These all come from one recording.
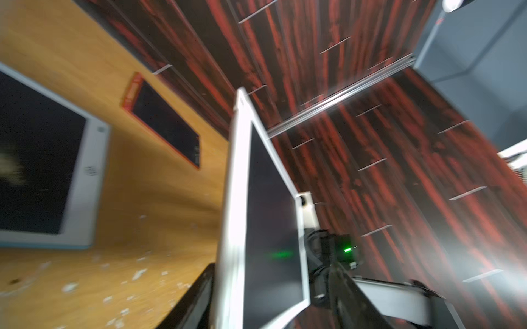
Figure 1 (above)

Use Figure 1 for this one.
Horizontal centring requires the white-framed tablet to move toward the right.
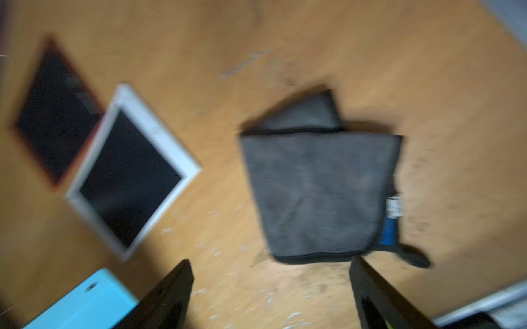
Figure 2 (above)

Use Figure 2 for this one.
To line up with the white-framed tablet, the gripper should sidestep left.
